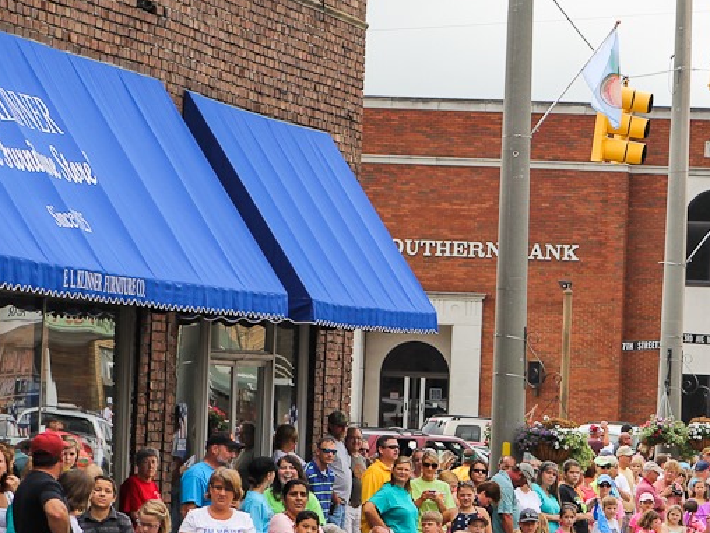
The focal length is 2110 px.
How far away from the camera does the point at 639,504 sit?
25.8m

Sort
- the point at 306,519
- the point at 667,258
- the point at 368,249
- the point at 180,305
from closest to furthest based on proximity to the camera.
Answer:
the point at 306,519, the point at 180,305, the point at 368,249, the point at 667,258

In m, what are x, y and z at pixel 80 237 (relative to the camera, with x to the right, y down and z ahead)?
(-2.17, -0.23, 17.02)

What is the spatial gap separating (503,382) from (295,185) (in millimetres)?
2997

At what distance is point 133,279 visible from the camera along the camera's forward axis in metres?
17.4

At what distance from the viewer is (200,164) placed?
66.3ft

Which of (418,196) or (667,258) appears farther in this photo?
(418,196)

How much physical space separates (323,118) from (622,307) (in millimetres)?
33308

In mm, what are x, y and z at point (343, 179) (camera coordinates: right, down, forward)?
(-126, -953, 23425)

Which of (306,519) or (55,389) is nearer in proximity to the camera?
(306,519)

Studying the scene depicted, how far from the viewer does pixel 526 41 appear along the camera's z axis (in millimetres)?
21125

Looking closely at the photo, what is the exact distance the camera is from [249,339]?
22.7m

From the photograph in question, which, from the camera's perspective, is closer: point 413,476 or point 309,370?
point 413,476

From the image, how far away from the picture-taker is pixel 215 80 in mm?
21387

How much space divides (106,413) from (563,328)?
35615mm

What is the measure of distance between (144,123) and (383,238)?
15.6 feet

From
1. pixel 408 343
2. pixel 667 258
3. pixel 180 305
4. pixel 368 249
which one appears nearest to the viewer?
pixel 180 305

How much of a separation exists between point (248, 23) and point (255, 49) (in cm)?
30

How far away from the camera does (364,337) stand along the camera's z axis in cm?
5591

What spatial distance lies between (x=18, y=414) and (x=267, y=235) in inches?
127

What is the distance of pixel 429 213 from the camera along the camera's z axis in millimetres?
57019

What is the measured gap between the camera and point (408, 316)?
22.4 metres

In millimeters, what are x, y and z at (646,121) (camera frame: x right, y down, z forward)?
(3732, -1871, 26953)
